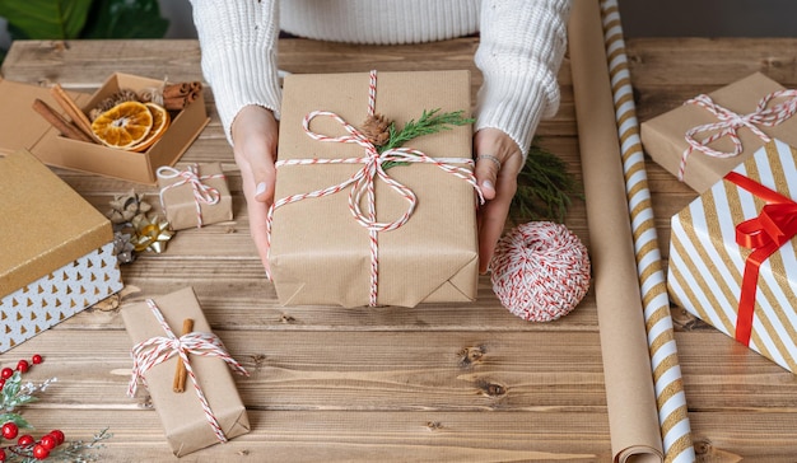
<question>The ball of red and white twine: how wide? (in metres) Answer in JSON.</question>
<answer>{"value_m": 0.1}</answer>
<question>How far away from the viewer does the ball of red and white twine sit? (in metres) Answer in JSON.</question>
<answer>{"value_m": 1.4}</answer>
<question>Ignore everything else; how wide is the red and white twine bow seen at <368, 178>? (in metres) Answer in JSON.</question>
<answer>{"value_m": 0.2}</answer>
